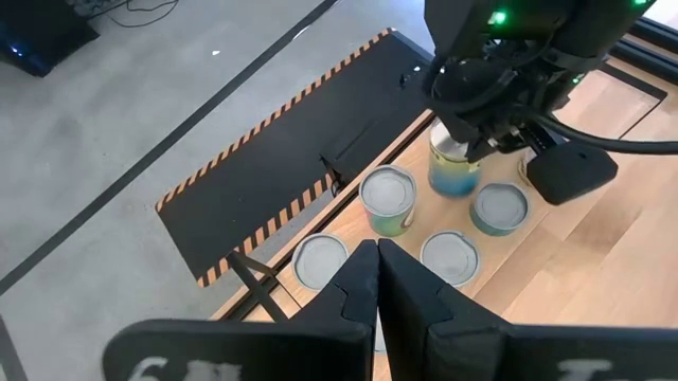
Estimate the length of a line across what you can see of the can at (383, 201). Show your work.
Physical size ≈ 6.0 cm
Edge pixels: (361, 201), (414, 201)
Size in pixels = 414 - 361 = 53 px
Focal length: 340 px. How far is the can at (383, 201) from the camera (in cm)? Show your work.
Distance = focal length · physical size / size in pixels = 340 · 6.0 / 53 = 38.5 cm
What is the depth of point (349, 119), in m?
1.600
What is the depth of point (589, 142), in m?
0.257
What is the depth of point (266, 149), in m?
1.611
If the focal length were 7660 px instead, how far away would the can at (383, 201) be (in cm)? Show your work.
Distance = focal length · physical size / size in pixels = 7660 · 6.0 / 53 = 867.2 cm
